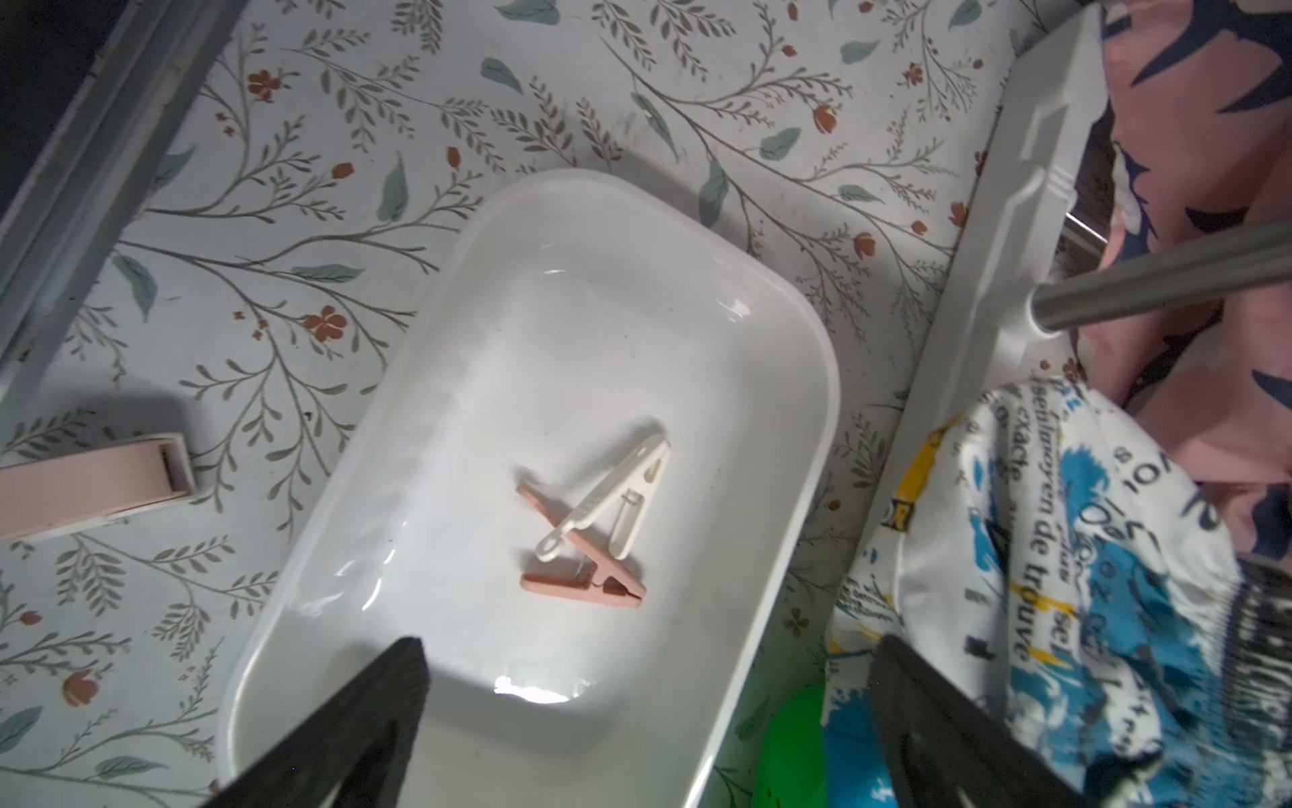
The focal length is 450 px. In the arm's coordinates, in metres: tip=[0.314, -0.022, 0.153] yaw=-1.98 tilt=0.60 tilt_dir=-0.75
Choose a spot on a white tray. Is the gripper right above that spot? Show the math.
White tray: pixel (805, 335)
Going straight down, the gripper lands at: (587, 543)
Gap right in the image ~ 0.087 m
Gap up in the image ~ 0.086 m
Image right, in the arm's axes = (cos(yaw), sin(yaw)) = (cos(-1.98), sin(-1.98)) = (-0.398, -0.917)
Image up, in the arm's axes = (-sin(yaw), cos(yaw)) = (0.917, -0.398)
Move = gap right * image right + gap up * image up = 0.087 * (-0.398, -0.917) + 0.086 * (0.917, -0.398) = (0.044, -0.114) m
Goal = tip + move = (0.314, -0.022) + (0.044, -0.114) = (0.358, -0.136) m
Length of the move = sqrt(0.044**2 + (-0.114)**2) = 0.122 m
Lined up (within 0.02 m)? 0.122 >= 0.02, so no
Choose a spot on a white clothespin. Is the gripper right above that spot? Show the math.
White clothespin: pixel (607, 490)
Going straight down, the gripper lands at: (587, 543)
Gap right in the image ~ 0.009 m
Gap up in the image ~ 0.024 m
Image right, in the arm's axes = (cos(yaw), sin(yaw)) = (cos(-1.98), sin(-1.98)) = (-0.398, -0.917)
Image up, in the arm's axes = (-sin(yaw), cos(yaw)) = (0.917, -0.398)
Move = gap right * image right + gap up * image up = 0.009 * (-0.398, -0.917) + 0.024 * (0.917, -0.398) = (0.018, -0.018) m
Goal = tip + move = (0.314, -0.022) + (0.018, -0.018) = (0.332, -0.040) m
Length of the move = sqrt(0.018**2 + (-0.018)**2) = 0.025 m
Lined up (within 0.02 m)? 0.025 >= 0.02, so no
